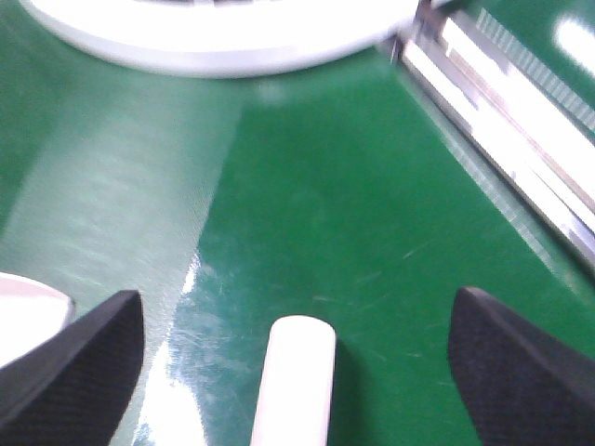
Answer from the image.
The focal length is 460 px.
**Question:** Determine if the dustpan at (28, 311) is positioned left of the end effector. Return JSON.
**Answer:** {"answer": true}

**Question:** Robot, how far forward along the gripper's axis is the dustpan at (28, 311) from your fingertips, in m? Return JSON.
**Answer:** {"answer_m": 0.185}

